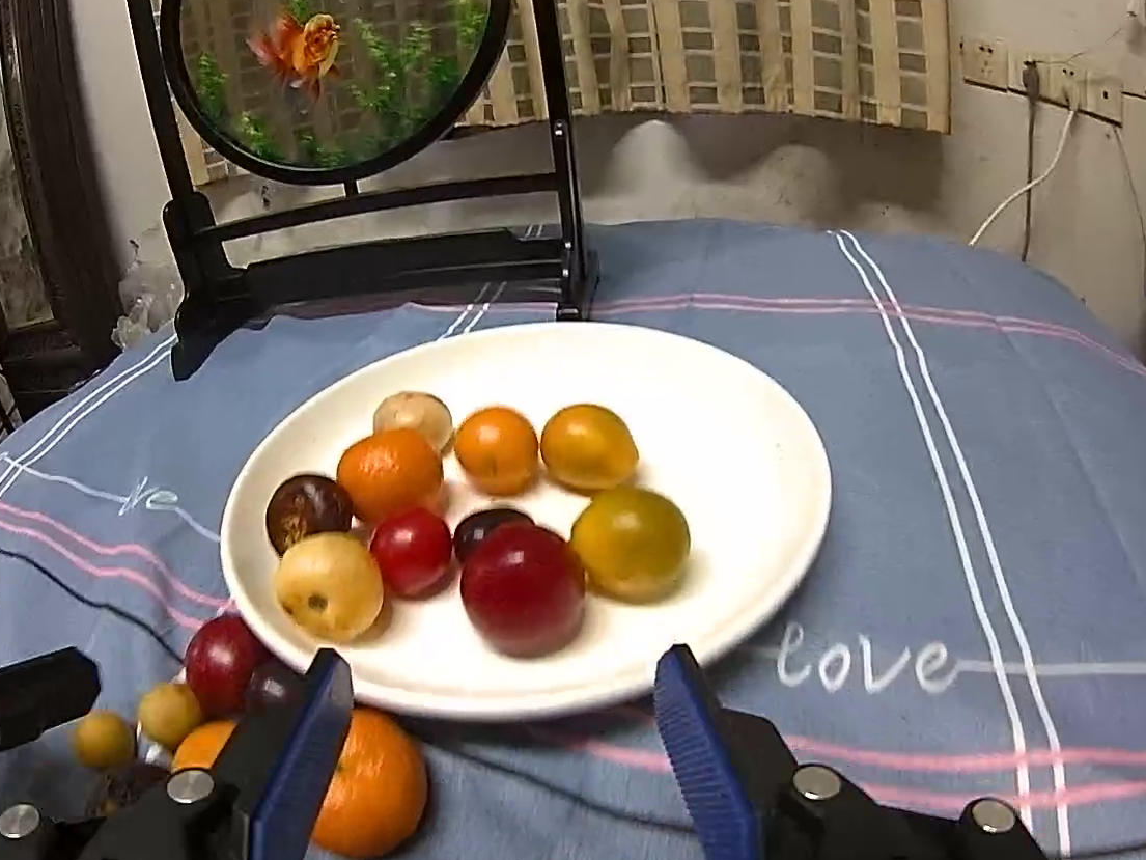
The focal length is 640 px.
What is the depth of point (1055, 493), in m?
0.21
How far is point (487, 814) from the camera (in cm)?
17.0
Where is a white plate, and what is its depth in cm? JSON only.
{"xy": [720, 432], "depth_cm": 28.6}
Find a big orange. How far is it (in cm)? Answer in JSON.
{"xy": [380, 782], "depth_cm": 16.0}
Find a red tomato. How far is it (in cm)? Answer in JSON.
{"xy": [409, 544], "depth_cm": 22.9}
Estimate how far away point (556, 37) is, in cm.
34.4
